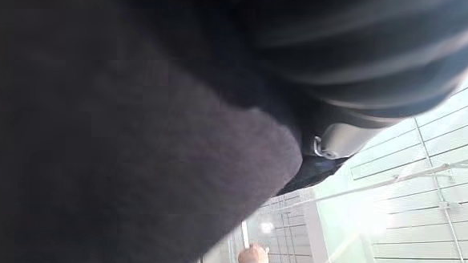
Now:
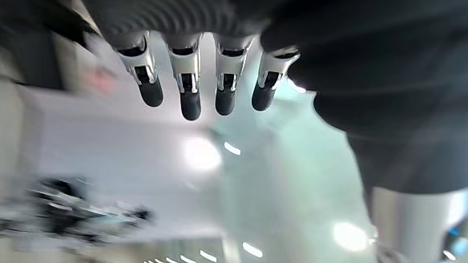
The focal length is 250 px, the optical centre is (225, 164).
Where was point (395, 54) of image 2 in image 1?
on the gripper
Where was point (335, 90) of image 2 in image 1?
on the gripper
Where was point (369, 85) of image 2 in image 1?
on the gripper
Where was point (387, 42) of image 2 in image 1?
on the gripper
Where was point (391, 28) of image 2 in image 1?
on the gripper
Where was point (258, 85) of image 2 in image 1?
moved
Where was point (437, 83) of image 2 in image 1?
on the gripper
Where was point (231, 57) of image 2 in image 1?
moved
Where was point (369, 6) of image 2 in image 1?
on the gripper
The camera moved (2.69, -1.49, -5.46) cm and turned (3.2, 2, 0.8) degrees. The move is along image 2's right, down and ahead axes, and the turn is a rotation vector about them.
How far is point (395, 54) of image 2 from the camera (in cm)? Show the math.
In image 1: it moves with the camera, so can't triangulate
Depth ≈ 5.5 cm
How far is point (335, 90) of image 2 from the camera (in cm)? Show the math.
In image 1: it moves with the camera, so can't triangulate
Depth ≈ 6.6 cm
